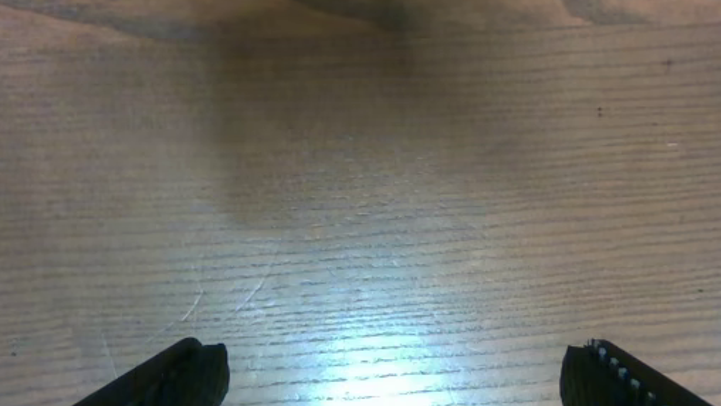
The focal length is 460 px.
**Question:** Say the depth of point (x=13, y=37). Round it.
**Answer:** 17 cm

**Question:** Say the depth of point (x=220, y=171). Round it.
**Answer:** 18 cm

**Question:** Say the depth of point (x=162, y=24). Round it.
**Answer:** 18 cm

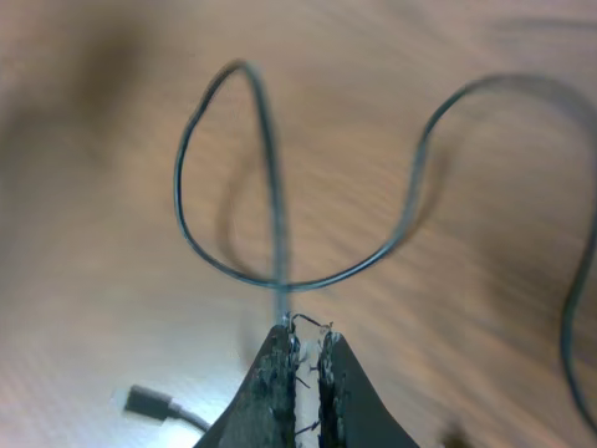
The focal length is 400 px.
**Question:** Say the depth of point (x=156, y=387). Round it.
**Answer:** 26 cm

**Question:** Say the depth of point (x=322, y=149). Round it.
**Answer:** 29 cm

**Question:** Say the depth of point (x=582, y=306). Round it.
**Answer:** 22 cm

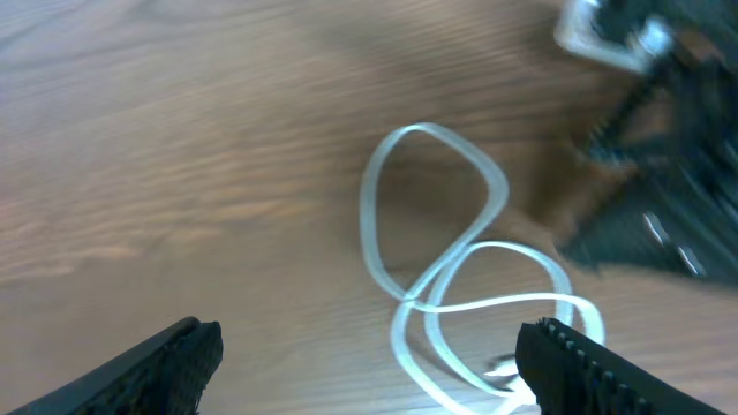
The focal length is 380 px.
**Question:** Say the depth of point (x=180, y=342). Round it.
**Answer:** 8 cm

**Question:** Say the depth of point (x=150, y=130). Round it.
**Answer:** 34 cm

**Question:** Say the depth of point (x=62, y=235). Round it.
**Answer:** 32 cm

